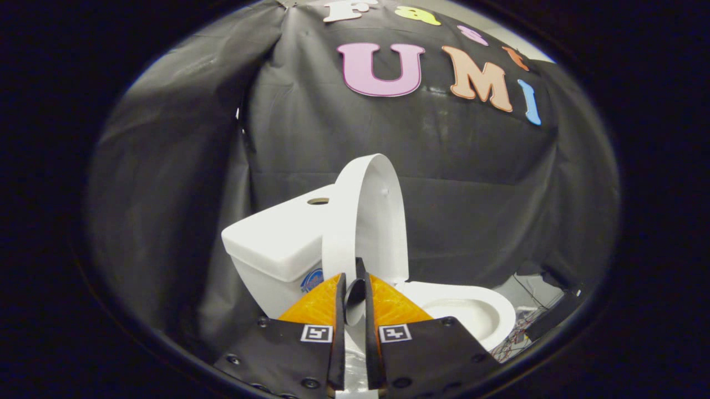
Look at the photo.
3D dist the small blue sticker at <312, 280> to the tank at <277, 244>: 6.2 cm
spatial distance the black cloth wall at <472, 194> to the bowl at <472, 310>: 48.7 cm
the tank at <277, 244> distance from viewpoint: 16.6 cm
